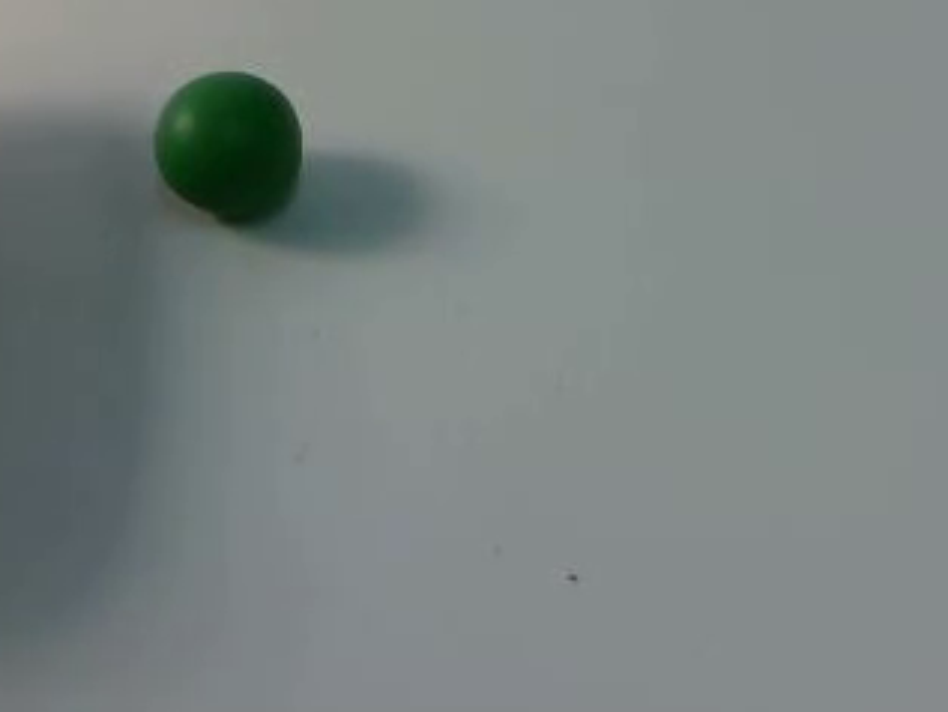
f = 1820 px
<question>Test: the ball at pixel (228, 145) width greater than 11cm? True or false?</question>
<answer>False.</answer>
